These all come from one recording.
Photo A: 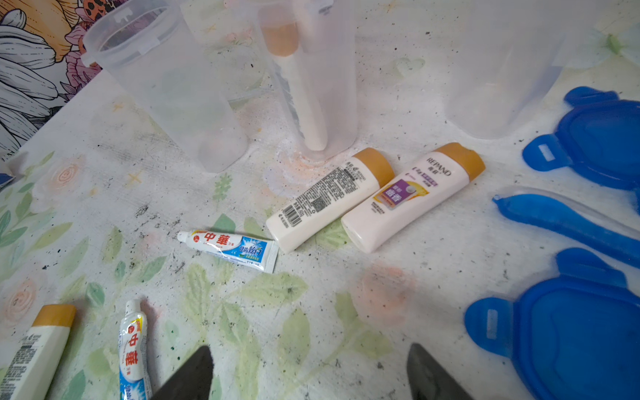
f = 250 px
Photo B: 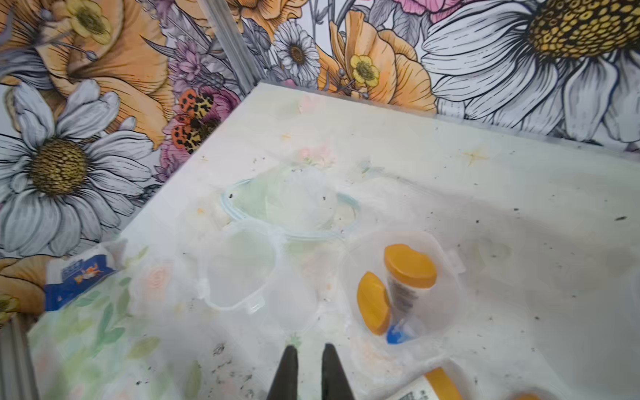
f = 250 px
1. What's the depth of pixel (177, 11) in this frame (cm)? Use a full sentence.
The camera sees pixel (177, 11) at a depth of 52.7 centimetres.
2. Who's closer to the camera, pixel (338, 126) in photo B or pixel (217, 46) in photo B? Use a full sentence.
Comparing pixel (338, 126) in photo B with pixel (217, 46) in photo B, the nearer to the camera is pixel (338, 126) in photo B.
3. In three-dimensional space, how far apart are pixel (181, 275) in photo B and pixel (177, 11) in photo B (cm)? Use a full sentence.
Measured in 3D, the distance from pixel (181, 275) in photo B to pixel (177, 11) in photo B is 50.8 centimetres.
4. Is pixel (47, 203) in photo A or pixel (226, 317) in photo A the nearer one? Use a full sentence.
For pixel (47, 203) in photo A versus pixel (226, 317) in photo A, closer to the camera is pixel (226, 317) in photo A.
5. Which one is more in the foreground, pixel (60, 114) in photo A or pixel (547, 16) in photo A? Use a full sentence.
Of pixel (60, 114) in photo A and pixel (547, 16) in photo A, the one in front from the camera's view is pixel (547, 16) in photo A.
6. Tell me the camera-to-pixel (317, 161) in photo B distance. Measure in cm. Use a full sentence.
Measured from the camera, pixel (317, 161) in photo B is 44.6 centimetres away.
